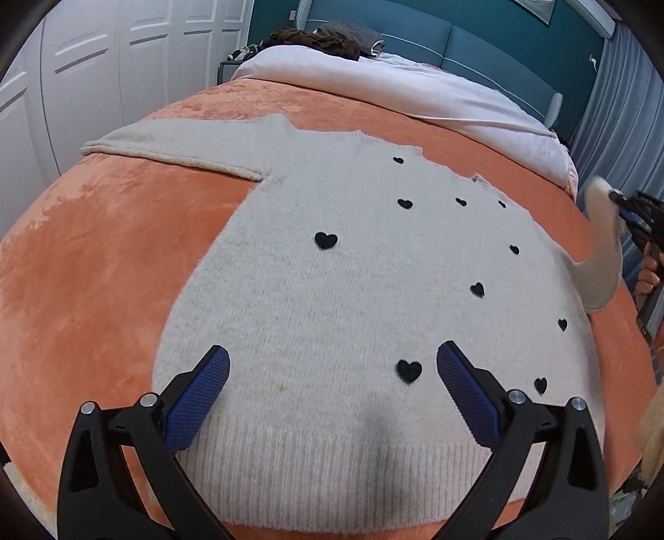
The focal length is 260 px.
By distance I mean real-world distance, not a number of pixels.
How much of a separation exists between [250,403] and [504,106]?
4.474 feet

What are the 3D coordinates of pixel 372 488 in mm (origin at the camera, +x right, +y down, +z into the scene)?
(24, 127, 108)

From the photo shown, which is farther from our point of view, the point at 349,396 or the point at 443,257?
the point at 443,257

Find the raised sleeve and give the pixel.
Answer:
(598, 249)

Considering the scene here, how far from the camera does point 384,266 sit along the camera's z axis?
0.223 m

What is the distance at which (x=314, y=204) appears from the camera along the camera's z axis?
25.5cm

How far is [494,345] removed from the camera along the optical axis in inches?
7.54

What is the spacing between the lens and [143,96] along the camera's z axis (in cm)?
76.2

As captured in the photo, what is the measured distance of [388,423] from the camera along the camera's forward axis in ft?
0.450

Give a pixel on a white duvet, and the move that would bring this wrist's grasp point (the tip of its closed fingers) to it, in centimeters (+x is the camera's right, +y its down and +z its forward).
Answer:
(436, 96), offset (36.2, -63.2, 54.7)

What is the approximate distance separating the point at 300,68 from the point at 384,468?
96.0 centimetres

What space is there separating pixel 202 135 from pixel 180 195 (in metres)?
0.150

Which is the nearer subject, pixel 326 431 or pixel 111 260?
pixel 326 431

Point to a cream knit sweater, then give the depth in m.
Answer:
(353, 290), 0.198 m

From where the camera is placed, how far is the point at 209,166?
0.273 meters

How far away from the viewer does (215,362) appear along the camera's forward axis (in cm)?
9.5

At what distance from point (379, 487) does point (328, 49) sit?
3.780ft

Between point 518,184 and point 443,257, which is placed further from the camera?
point 518,184

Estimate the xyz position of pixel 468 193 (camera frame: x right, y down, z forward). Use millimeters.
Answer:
(235, -131, 378)

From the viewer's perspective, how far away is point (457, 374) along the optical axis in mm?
86

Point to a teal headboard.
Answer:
[477, 45]

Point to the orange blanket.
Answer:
(91, 266)
